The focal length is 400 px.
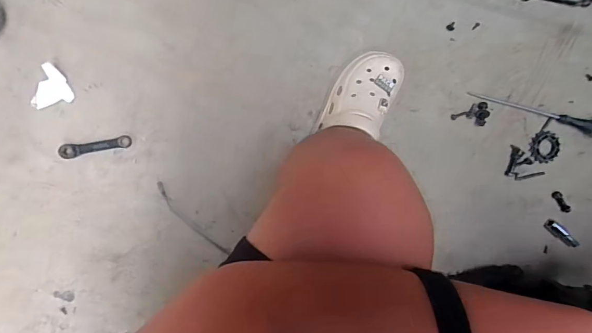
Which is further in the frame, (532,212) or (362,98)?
(532,212)

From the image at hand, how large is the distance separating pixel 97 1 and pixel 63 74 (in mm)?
147

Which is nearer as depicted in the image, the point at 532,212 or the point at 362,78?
the point at 362,78

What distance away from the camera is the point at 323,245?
0.904 feet

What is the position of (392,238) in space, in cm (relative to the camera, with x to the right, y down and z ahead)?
(6.4, 4.7, 26.3)

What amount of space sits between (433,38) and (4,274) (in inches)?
37.23

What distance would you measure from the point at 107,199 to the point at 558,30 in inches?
36.85

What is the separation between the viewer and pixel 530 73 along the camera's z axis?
0.788 m

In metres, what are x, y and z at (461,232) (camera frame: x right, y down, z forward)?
(0.345, 0.137, 0.829)

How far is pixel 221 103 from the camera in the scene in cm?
79.0

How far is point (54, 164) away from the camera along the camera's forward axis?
2.535ft

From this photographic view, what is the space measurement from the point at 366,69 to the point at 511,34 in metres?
0.300

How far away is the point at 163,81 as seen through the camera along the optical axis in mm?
777

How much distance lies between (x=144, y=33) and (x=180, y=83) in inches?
4.25

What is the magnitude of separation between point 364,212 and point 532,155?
0.696 metres

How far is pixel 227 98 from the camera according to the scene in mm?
788

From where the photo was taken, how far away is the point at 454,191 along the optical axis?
0.816 meters

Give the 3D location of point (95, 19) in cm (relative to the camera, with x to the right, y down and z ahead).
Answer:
(-36.7, -27.0, 76.0)

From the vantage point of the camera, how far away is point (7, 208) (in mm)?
783

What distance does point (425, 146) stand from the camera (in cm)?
81.3
